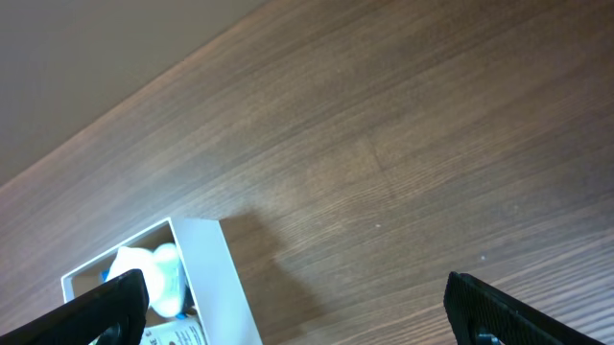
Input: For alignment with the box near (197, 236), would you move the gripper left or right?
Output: Left
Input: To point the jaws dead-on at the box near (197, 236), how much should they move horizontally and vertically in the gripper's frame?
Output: Left 13.6 cm, then down 16.6 cm
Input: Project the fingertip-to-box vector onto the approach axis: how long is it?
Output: 24.9 cm
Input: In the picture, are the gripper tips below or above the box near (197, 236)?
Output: Below
